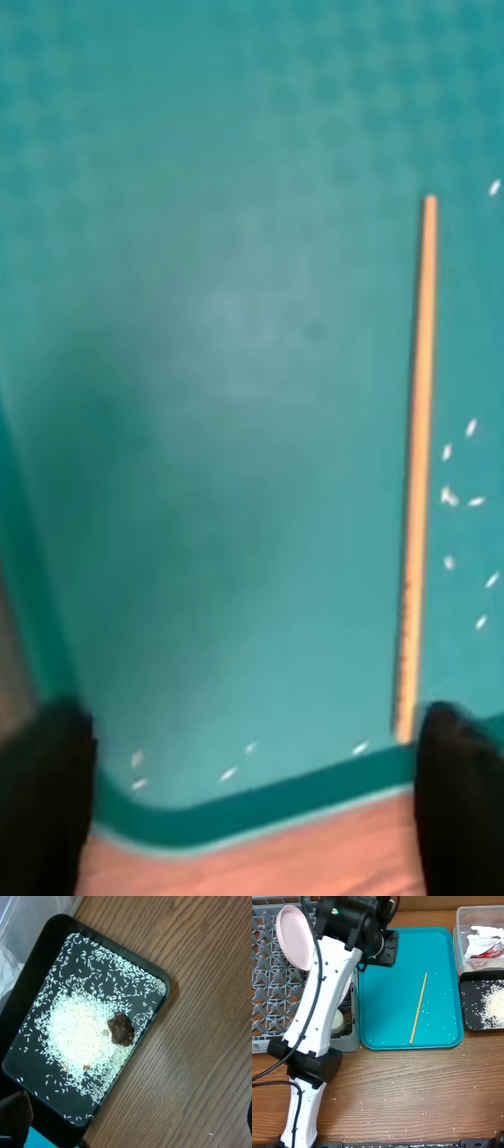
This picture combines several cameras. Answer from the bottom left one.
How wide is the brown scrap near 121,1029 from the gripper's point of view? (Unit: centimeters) 3.1 cm.
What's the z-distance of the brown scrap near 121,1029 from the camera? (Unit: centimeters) 30.3 cm.
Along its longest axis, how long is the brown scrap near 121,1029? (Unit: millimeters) 44 mm.
